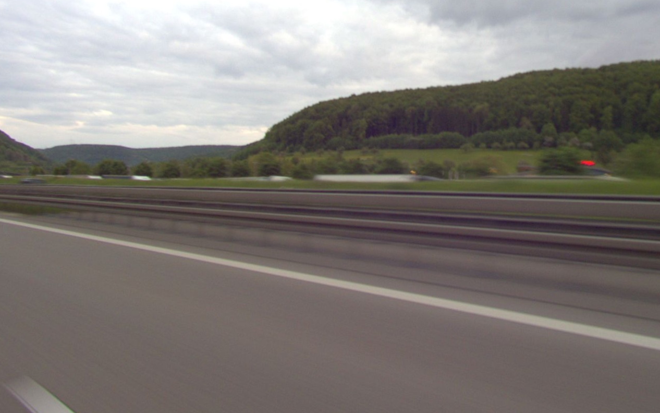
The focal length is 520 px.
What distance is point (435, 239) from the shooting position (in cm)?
757

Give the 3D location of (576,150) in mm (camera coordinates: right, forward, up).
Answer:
(35753, 71960, 7896)

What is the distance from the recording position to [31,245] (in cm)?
1211

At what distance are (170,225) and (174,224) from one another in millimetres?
329

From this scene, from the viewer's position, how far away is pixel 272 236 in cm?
1249

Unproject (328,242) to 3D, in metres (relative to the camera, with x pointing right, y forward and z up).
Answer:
(0.00, 11.30, -0.72)

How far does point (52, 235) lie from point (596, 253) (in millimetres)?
12973

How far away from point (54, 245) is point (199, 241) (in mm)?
2980

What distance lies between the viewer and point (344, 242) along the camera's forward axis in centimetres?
1121

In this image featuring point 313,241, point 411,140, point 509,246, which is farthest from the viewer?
point 411,140

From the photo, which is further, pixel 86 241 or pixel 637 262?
pixel 86 241

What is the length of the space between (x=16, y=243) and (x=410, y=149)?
36.6 meters

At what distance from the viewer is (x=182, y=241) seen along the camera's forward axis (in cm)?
1201

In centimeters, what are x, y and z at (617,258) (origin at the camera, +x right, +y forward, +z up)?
(327, 568, -57)

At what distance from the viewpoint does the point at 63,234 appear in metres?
14.3

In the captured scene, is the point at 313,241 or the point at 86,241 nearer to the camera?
the point at 313,241

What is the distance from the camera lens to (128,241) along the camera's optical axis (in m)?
12.3

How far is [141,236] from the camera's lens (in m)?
13.4

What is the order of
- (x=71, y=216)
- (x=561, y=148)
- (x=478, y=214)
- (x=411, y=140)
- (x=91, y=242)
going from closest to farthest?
(x=478, y=214) → (x=91, y=242) → (x=71, y=216) → (x=411, y=140) → (x=561, y=148)

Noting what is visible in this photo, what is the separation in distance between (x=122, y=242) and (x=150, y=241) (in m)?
0.61

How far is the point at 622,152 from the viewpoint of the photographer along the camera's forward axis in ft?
236

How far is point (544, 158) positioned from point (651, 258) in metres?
73.8

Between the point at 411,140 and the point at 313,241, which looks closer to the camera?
the point at 313,241
